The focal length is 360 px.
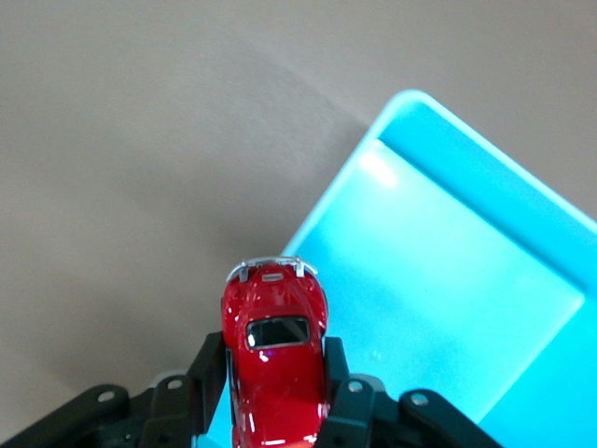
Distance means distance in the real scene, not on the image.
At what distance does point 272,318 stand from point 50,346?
0.276 meters

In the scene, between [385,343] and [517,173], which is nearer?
[517,173]

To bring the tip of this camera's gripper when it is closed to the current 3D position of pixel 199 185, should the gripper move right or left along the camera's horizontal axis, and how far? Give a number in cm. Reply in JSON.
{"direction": "left", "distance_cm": 7.2}

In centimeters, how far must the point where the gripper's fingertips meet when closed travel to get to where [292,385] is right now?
2.6

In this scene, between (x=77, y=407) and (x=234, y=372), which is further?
(x=234, y=372)

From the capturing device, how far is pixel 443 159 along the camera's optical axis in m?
0.239

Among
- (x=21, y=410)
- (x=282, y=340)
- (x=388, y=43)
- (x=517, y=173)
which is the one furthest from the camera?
(x=21, y=410)

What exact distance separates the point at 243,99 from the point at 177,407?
23.6cm

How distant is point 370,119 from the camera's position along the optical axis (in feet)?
0.932

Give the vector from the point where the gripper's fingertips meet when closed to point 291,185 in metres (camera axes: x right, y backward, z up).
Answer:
(0.003, -0.128, 0.092)

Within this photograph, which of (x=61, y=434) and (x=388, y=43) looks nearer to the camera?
(x=61, y=434)

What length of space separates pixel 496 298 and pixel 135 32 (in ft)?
1.183

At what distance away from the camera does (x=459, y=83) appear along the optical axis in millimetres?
280

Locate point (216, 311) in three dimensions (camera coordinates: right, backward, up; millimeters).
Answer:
(-71, -305, -73)

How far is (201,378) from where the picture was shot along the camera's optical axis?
0.123 meters

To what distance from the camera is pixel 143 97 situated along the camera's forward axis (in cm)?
28.5

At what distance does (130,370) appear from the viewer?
1.027 ft

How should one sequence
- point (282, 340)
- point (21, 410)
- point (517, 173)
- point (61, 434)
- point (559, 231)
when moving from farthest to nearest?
point (21, 410) > point (559, 231) > point (517, 173) > point (282, 340) > point (61, 434)

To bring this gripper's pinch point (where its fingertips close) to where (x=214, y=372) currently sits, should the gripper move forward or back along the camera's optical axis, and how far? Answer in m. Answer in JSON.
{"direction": "back", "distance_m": 0.028}

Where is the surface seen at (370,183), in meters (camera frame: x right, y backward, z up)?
(0.056, -0.289, 0.034)

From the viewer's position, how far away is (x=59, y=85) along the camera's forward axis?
285mm

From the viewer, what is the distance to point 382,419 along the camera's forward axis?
10.6cm

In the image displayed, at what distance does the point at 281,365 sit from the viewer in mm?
140

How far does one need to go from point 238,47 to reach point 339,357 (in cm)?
24.5

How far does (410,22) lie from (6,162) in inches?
13.49

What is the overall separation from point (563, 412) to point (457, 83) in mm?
256

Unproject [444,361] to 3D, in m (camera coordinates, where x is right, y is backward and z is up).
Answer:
(0.122, -0.305, -0.116)
